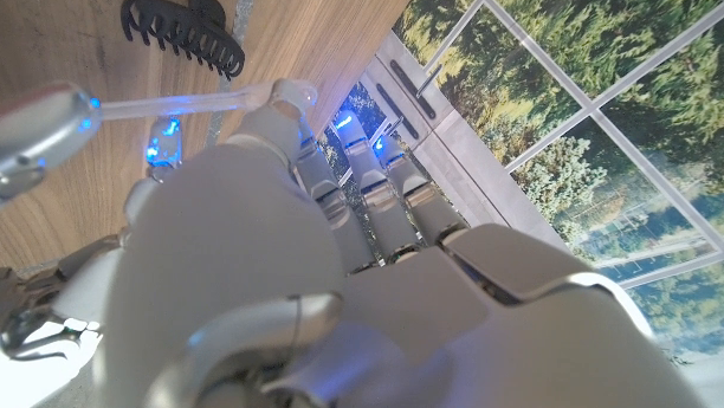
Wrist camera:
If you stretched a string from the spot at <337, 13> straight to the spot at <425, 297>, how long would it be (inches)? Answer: 15.8
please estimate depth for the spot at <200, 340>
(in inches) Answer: 1.6
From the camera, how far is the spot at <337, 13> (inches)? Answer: 14.3
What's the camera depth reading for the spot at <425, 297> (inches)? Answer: 2.4
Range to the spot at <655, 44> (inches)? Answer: 11.4
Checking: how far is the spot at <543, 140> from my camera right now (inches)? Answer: 14.6
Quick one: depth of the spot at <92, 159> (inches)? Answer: 12.4
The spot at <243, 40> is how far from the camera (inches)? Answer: 12.2
